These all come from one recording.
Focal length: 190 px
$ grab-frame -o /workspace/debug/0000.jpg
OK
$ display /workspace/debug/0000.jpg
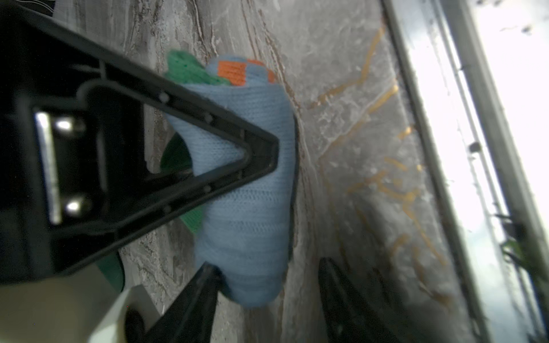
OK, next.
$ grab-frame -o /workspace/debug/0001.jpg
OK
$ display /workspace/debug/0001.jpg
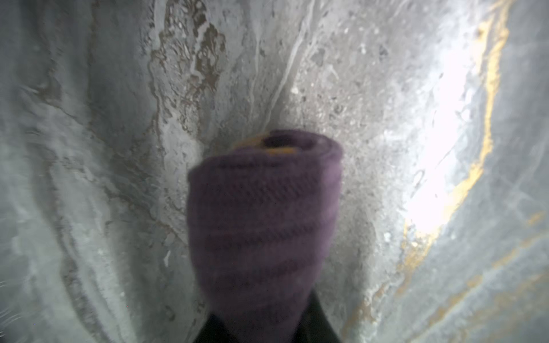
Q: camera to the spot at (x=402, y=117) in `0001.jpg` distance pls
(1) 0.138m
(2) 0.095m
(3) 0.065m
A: (3) 0.065m
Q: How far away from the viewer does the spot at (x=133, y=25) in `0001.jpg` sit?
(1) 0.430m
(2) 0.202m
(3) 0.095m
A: (3) 0.095m
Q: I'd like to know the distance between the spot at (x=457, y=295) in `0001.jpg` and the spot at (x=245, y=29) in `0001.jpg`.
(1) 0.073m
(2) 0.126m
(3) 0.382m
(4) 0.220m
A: (2) 0.126m
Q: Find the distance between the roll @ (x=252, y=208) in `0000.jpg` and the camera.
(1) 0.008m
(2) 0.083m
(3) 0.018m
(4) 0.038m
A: (2) 0.083m
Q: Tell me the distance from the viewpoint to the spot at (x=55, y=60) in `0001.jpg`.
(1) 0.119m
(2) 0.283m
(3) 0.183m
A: (1) 0.119m
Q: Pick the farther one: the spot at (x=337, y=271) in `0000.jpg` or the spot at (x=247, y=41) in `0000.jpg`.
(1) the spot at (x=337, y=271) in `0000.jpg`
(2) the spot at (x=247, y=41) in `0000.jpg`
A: (2) the spot at (x=247, y=41) in `0000.jpg`
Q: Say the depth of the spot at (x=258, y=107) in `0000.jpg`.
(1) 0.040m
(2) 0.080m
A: (2) 0.080m
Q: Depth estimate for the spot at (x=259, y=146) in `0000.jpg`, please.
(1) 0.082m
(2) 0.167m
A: (1) 0.082m
